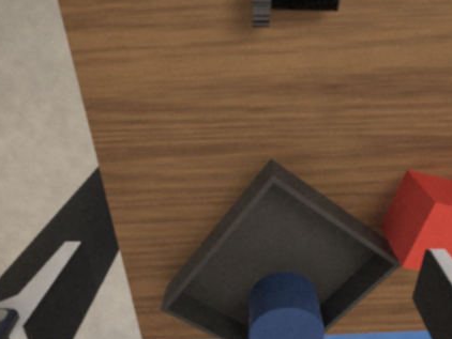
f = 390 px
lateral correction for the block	right
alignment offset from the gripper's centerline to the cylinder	0.021 m right, 0.143 m down
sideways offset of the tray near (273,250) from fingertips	0.013 m right
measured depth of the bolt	0.227 m
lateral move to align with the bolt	0.017 m right
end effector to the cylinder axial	0.118 m
